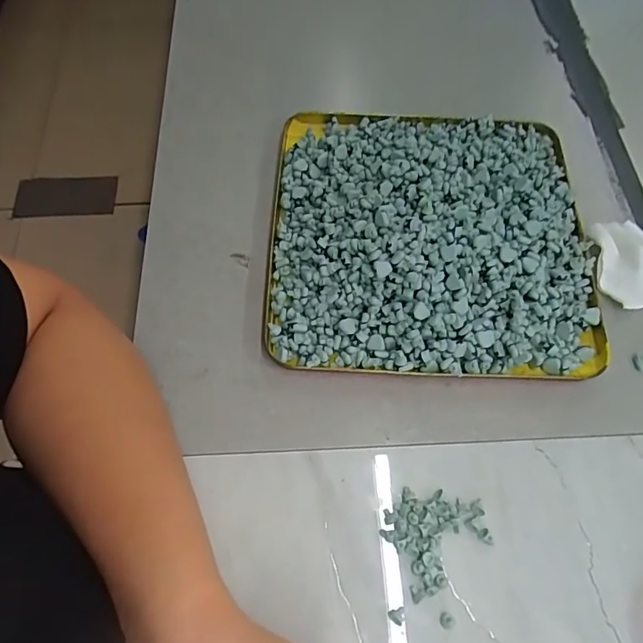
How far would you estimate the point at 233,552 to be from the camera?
0.29 meters

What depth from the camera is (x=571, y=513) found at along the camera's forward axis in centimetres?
30.8

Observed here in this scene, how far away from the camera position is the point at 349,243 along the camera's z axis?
35.3cm

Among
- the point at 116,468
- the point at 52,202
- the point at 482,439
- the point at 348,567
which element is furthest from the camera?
the point at 52,202

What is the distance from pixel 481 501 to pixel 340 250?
192 millimetres

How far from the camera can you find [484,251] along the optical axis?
1.142 ft

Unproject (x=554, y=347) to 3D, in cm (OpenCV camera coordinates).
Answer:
(16.1, 1.8, 33.9)

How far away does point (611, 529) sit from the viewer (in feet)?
1.00

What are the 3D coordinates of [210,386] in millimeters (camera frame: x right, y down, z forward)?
(-77, 45, 341)

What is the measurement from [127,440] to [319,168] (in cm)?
26.4

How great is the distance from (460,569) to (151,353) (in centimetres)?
24.6

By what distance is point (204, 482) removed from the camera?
12.19 inches

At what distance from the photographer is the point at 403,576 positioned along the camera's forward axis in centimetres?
28.7

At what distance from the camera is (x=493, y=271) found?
1.137 ft

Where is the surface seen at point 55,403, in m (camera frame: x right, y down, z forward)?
(-0.143, 0.044, 0.264)

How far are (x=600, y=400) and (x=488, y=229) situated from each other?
140 millimetres

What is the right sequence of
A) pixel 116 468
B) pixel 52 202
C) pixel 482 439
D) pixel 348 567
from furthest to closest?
pixel 52 202
pixel 482 439
pixel 348 567
pixel 116 468

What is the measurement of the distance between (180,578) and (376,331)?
0.639 feet

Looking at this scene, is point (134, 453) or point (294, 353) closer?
point (134, 453)

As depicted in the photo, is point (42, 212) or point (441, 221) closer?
point (441, 221)

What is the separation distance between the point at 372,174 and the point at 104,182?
4.353 ft

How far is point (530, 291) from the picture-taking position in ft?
1.12

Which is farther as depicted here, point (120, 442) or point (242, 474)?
point (242, 474)
